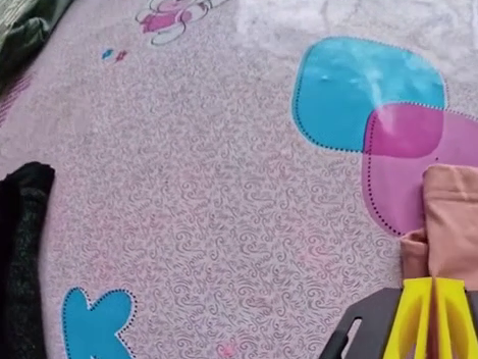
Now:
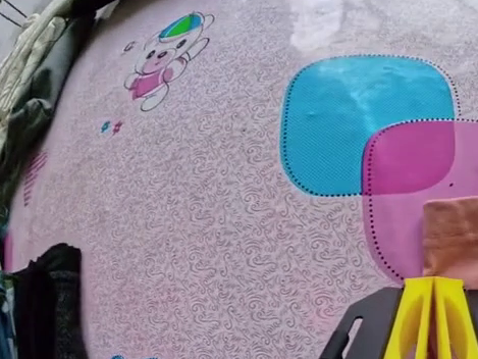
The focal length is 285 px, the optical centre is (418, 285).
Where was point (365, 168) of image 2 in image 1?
[368, 132]
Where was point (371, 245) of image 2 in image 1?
[366, 196]
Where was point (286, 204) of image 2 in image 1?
[292, 149]
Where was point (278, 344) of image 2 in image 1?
[266, 277]
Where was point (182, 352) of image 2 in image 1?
[157, 282]
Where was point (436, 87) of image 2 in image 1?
[432, 80]
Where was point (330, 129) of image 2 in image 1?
[340, 94]
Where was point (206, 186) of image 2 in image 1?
[213, 121]
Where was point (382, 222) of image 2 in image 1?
[378, 179]
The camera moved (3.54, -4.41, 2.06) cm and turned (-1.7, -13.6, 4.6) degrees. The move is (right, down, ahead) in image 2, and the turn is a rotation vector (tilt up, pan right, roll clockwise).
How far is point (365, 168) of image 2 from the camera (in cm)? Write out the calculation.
In image 1: (368, 132)
Lens distortion: too large to triangulate
Depth by eye ≈ 18.4 cm
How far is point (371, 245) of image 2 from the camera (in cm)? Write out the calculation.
In image 1: (366, 196)
Lens distortion: small
Without the rotation = (366, 196) rotated by (1.7, 13.6, -4.6) degrees = (427, 190)
Parallax in x = 427 - 371 = 56 px
Pixels from centre = 427 - 418 = 9 px
Depth = (focal length * move right - pixels from centre * move ahead) / parallax = (285 * 3.54 - 9 * 2.06) / 56 = (1008.9 - 18.54) / 56 = 990.36 / 56 = 17.7 cm
